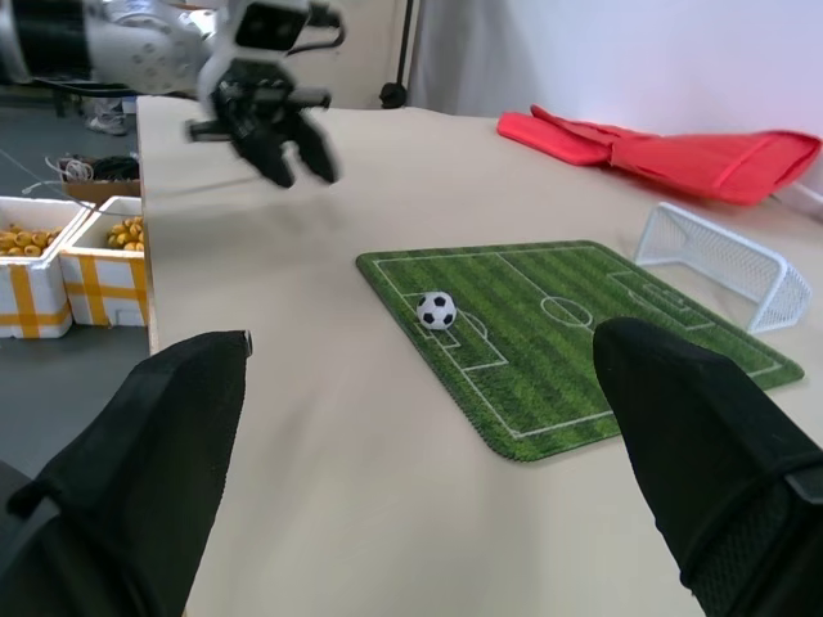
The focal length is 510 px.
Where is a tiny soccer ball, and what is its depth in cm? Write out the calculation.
Position in the image: (435, 307)
Edge pixels: (417, 311), (455, 311)
Apparent size = 455 - 417 = 38 px
Physical size ~ 2.2 cm
Distance from the camera = focal length * physical size / apparent size = 510 * 2.2 / 38 = 29.5 cm
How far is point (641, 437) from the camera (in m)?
0.086
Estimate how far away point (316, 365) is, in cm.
25.5
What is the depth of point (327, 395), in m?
0.237
